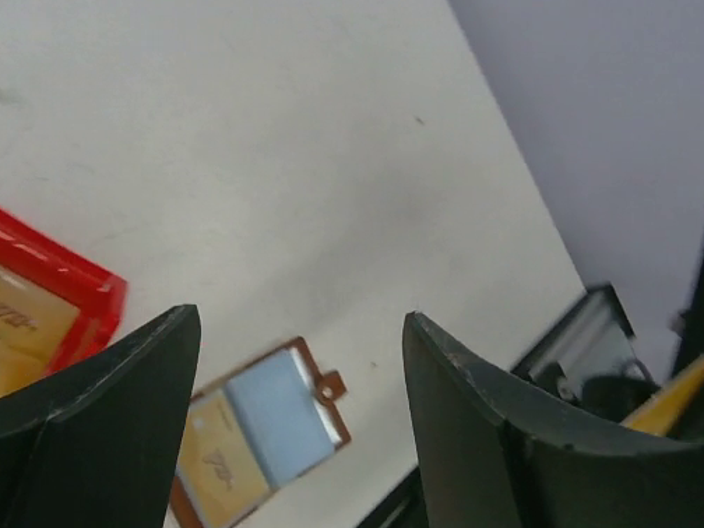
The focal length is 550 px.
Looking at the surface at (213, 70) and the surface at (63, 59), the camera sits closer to the surface at (63, 59).
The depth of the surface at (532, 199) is 0.799 m.
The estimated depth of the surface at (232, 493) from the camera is 0.413 m.
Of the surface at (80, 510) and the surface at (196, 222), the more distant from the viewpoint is the surface at (196, 222).
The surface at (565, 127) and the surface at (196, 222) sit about 0.567 m from each other.
